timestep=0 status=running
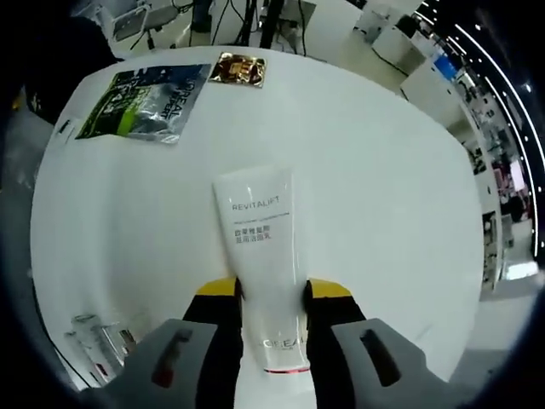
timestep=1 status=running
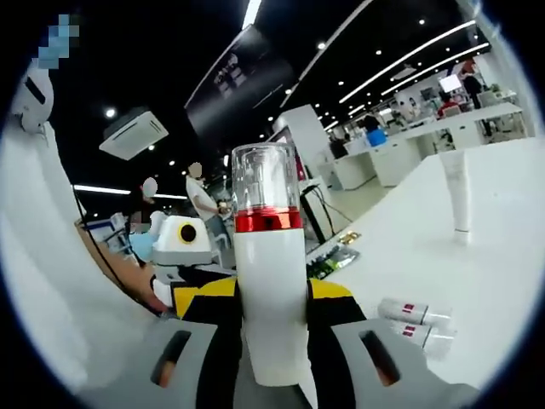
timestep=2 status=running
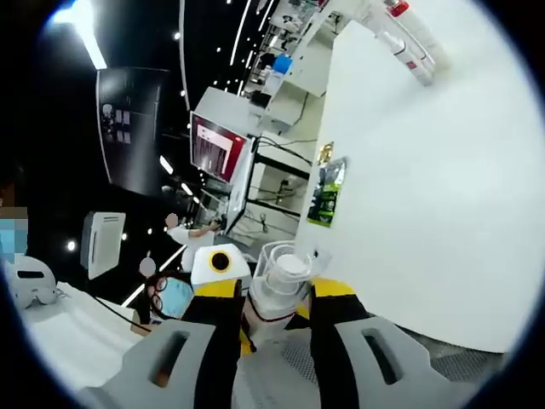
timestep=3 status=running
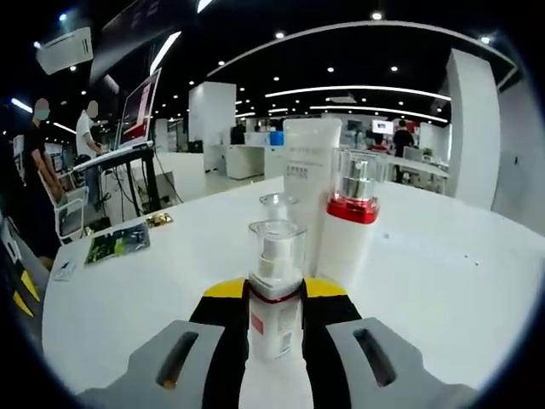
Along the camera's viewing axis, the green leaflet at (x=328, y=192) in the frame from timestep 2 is 39.7 cm out.
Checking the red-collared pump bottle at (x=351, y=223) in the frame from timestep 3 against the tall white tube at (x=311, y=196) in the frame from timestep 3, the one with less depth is the red-collared pump bottle.
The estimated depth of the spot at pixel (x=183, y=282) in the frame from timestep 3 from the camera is 19.8 cm.
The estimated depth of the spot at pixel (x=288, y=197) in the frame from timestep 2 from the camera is 255.9 cm.
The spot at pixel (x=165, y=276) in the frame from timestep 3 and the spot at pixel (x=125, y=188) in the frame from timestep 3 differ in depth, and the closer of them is the spot at pixel (x=165, y=276) in the frame from timestep 3.
